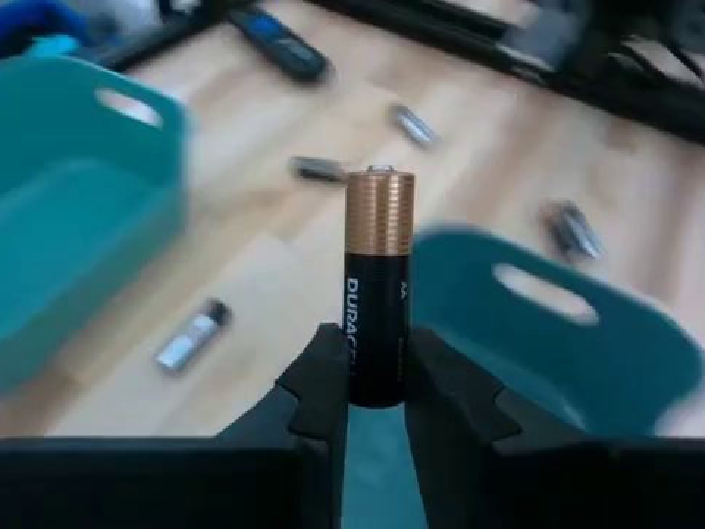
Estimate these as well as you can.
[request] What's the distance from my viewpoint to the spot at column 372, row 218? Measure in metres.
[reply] Somewhere near 0.094 metres.
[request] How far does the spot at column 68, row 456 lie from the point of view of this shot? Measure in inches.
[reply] 1.3 inches from the camera.
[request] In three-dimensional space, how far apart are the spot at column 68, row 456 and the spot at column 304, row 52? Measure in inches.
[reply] It comes to 18.9 inches.
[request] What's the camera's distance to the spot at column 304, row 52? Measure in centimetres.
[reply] Its depth is about 45.9 centimetres.
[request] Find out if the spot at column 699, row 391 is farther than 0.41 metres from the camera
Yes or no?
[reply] No
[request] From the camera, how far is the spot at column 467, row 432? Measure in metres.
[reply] 0.065 metres, roughly.
